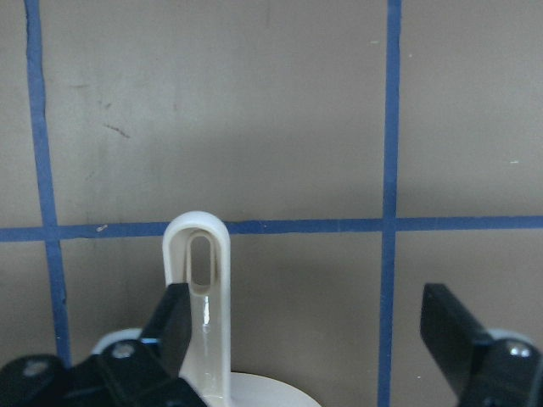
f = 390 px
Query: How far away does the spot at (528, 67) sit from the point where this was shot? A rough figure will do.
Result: Its depth is about 28 cm.
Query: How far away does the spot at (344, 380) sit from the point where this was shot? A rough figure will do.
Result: Its depth is about 29 cm.
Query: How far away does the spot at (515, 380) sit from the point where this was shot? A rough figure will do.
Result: Its depth is about 9 cm.
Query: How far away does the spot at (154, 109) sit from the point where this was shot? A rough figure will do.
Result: Its depth is about 27 cm.
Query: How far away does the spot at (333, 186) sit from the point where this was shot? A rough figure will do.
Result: Its depth is about 28 cm.
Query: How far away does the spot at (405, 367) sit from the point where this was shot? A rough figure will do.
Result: Its depth is about 29 cm.
